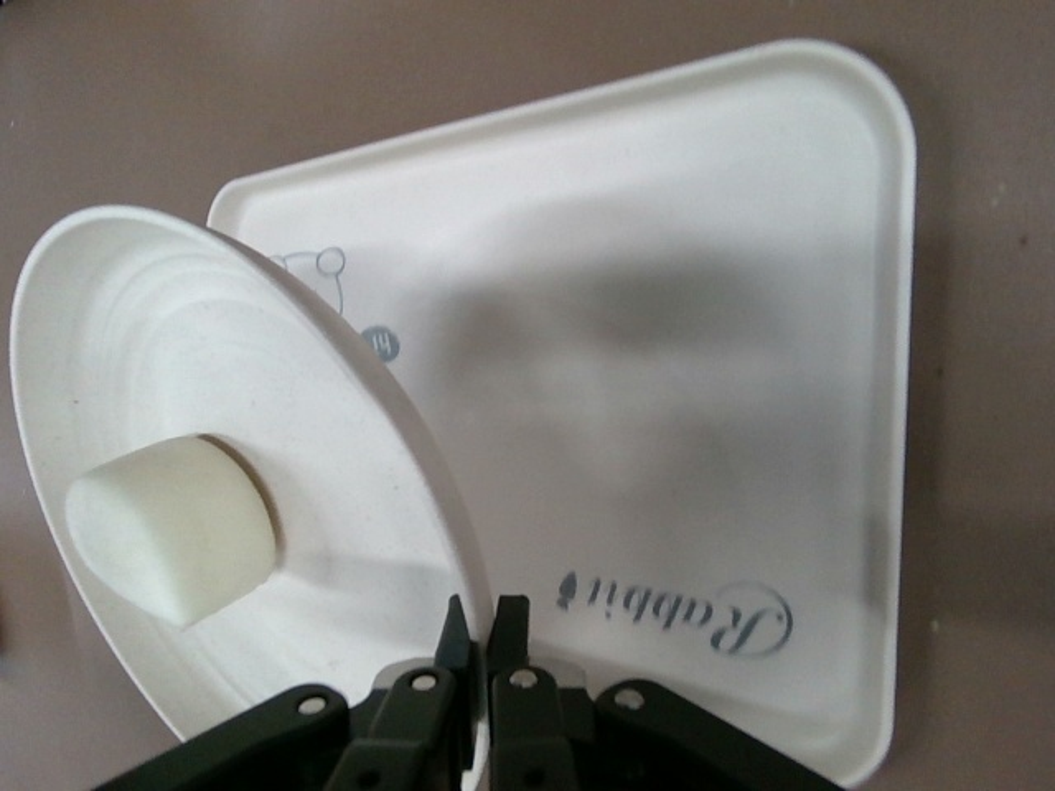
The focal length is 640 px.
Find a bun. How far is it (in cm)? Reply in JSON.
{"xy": [167, 529], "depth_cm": 17.2}
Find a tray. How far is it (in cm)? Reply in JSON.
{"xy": [691, 328], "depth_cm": 20.1}
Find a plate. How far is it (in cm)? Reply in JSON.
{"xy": [312, 397], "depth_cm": 16.7}
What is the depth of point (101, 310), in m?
0.185
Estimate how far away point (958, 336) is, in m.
0.165
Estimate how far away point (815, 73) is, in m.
0.169
